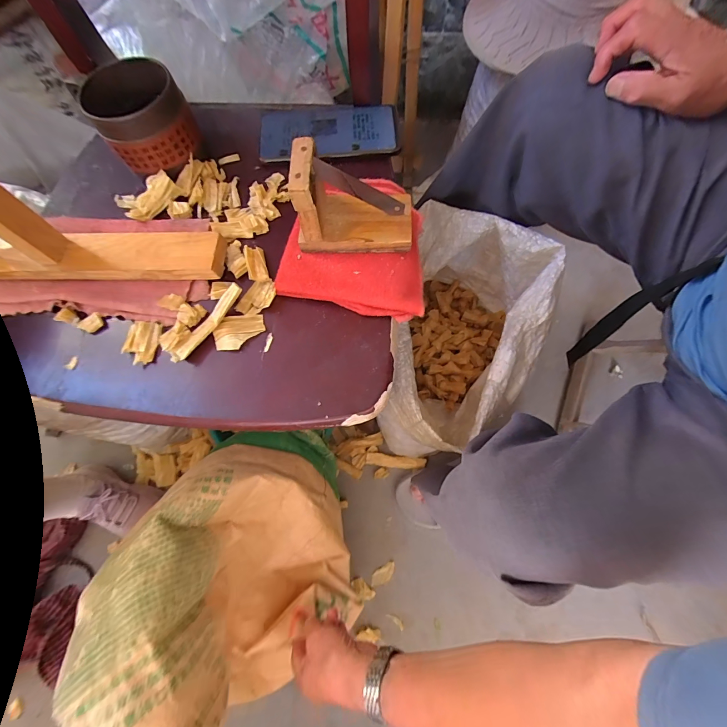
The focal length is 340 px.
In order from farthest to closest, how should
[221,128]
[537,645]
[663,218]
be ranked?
[221,128] → [663,218] → [537,645]

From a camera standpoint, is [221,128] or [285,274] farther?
[221,128]

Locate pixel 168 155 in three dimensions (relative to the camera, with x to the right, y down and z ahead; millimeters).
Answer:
(-209, -222, 360)

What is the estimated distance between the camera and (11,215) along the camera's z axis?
0.30 m

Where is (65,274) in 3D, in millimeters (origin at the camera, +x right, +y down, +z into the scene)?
(-301, -90, 340)

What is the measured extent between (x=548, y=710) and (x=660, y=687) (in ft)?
0.25

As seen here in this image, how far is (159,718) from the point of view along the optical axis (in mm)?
291

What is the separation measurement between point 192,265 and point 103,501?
53.9 centimetres

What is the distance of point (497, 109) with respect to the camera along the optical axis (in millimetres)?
408

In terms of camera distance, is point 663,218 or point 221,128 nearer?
point 663,218

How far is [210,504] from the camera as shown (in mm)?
422

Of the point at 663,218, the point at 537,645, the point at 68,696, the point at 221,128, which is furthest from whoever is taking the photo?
the point at 221,128

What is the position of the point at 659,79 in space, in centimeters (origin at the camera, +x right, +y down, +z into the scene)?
(27.2, -26.1, 30.9)

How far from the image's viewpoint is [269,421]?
0.988ft

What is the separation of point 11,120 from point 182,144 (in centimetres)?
35.1

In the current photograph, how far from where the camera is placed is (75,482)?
0.62 meters

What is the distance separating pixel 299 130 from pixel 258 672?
0.79 meters

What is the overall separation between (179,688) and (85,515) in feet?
1.45

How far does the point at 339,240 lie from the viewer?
33.2 centimetres

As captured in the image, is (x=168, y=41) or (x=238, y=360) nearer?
(x=238, y=360)

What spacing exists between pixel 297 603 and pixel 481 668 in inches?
11.31

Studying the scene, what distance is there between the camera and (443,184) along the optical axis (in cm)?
52.9

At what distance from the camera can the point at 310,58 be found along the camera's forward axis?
582 mm
